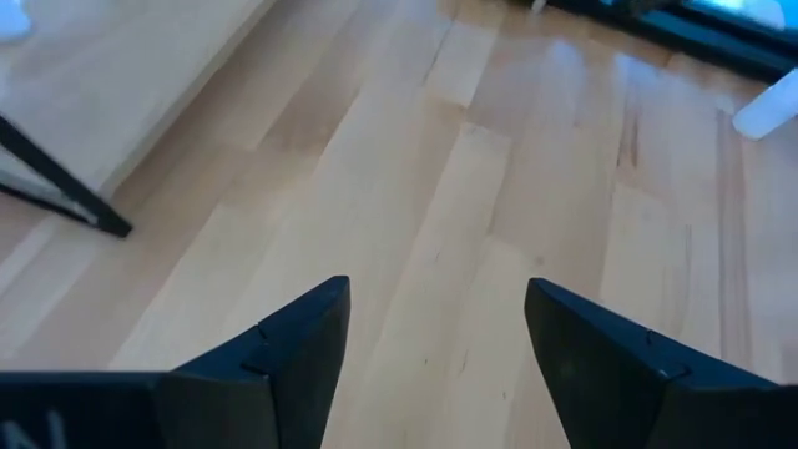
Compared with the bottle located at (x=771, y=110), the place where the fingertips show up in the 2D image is lower.
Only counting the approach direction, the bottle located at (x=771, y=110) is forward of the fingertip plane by 0.29 metres.
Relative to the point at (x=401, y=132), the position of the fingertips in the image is lower.
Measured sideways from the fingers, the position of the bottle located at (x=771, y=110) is 0.33 metres to the right.
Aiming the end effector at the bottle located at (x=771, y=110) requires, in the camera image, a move up.
